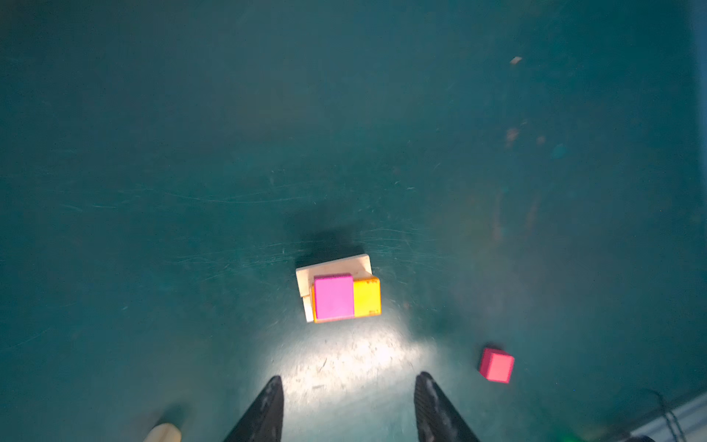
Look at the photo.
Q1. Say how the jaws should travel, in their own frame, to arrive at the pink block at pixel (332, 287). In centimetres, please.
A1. 1.1 to the left, 3.1 down, 10.0 forward

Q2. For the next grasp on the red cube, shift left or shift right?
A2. right

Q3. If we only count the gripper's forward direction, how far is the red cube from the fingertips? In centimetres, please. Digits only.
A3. 14.6

